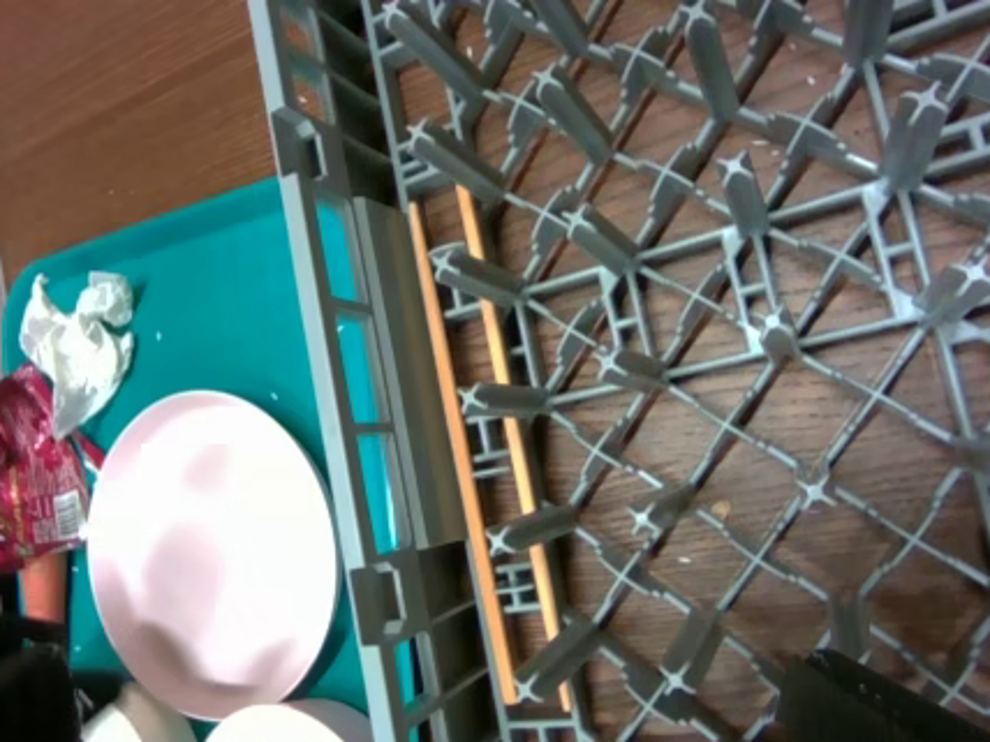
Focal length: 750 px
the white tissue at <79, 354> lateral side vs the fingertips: left
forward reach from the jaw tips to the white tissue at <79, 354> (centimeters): 36.4
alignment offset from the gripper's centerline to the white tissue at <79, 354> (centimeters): left 22.0, down 8.8
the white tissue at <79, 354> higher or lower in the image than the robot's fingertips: higher
